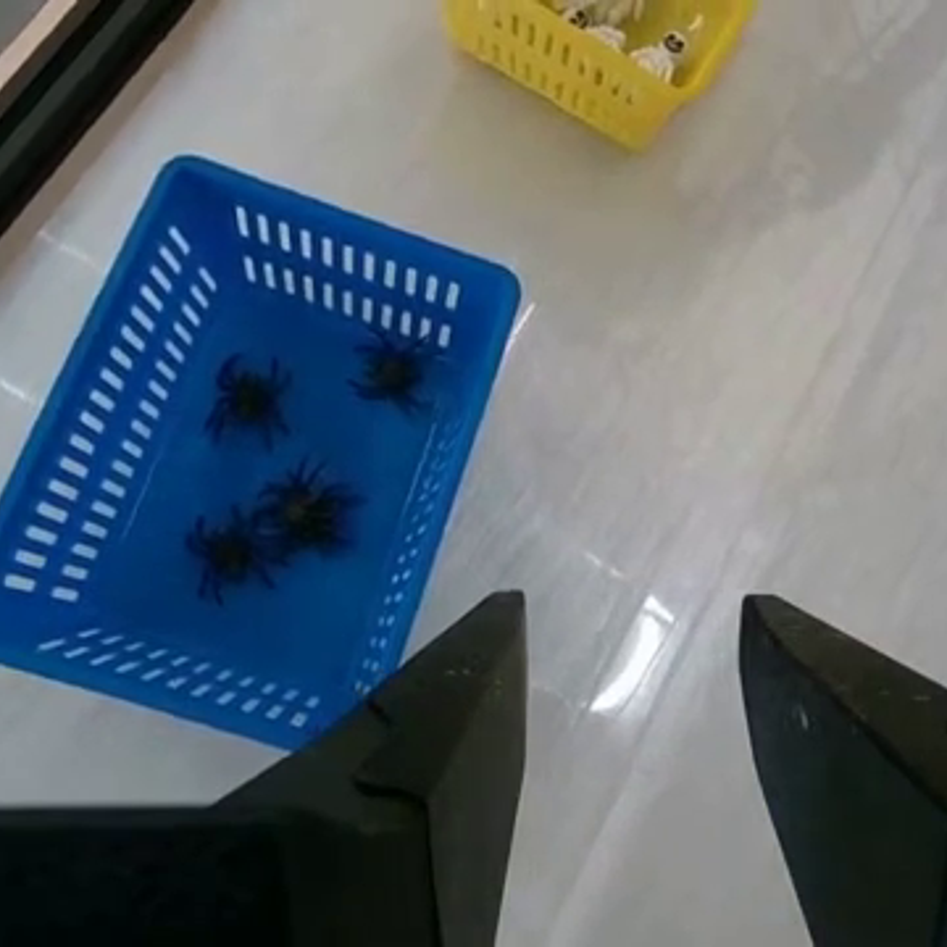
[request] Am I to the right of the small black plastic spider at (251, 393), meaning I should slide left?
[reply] yes
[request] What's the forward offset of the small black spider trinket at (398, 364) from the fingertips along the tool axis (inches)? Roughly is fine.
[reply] 8 inches
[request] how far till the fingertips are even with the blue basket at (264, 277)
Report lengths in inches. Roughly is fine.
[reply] 8 inches
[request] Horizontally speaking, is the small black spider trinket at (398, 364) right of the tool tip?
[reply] no
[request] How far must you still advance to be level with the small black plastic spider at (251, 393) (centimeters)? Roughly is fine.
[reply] 19 centimeters
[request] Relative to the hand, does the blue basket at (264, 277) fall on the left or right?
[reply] left
